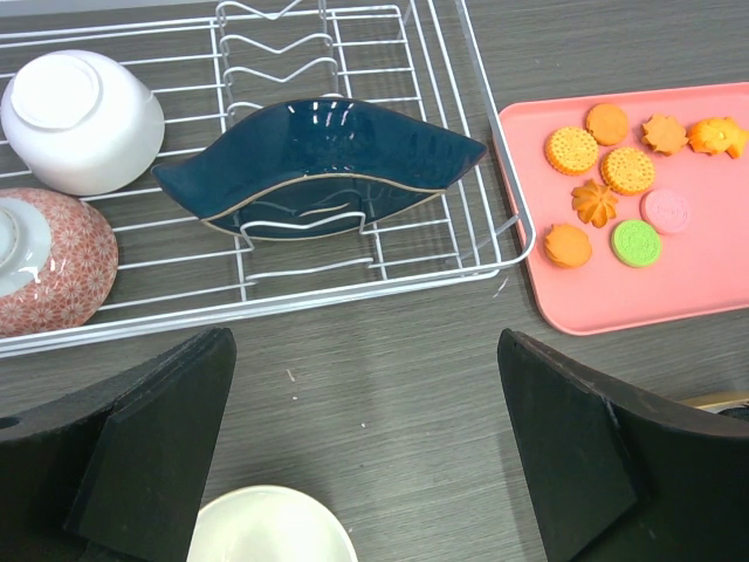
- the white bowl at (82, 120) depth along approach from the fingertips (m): 0.20
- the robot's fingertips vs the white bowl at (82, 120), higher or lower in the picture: lower
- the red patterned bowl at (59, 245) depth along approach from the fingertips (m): 0.13
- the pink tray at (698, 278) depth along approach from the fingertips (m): 0.18
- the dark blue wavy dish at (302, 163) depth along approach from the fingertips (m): 0.13
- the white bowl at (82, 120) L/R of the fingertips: left
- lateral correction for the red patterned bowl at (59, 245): left
